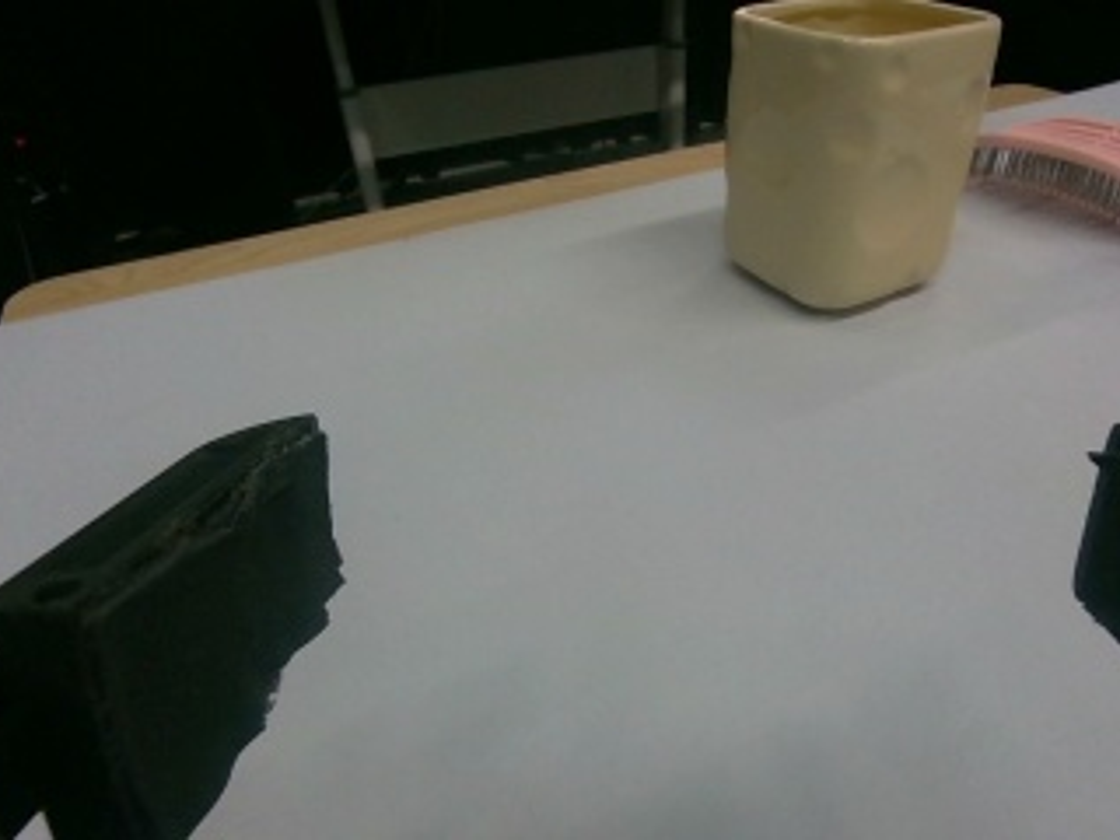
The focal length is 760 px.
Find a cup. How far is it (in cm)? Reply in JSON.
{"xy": [862, 75], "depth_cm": 26.4}
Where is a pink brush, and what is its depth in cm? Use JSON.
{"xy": [1104, 166], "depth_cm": 38.7}
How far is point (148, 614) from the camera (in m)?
0.061
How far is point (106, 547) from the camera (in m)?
0.062
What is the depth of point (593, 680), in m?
0.191
